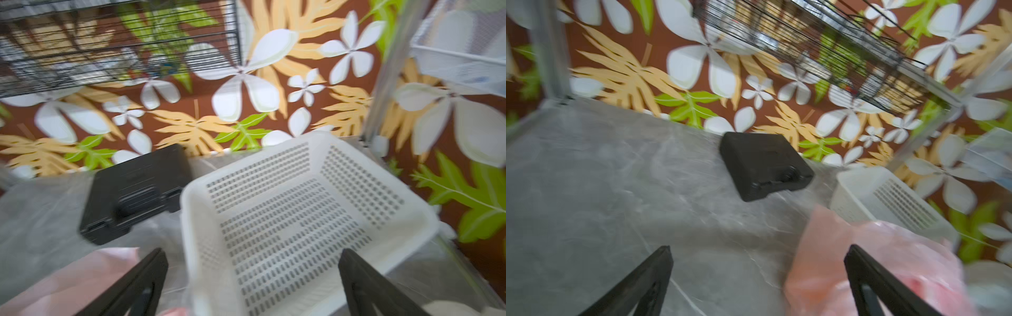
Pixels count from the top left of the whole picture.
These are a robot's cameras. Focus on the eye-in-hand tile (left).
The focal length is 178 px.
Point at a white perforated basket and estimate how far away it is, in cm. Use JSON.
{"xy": [301, 218], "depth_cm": 37.9}
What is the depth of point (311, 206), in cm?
39.6
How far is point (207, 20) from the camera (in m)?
0.376
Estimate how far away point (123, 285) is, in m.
0.067
